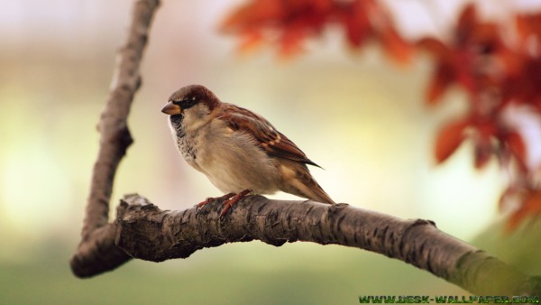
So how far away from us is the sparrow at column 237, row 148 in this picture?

Approximately 74.0 centimetres

